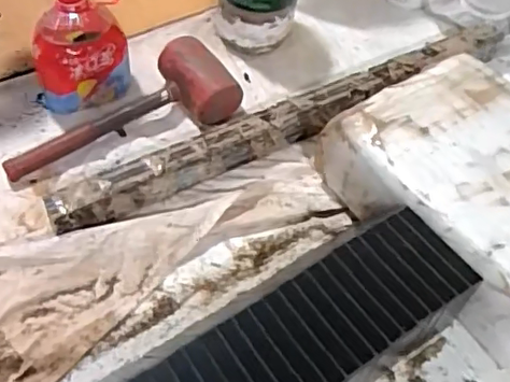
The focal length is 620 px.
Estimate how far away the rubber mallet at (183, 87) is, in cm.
70.1
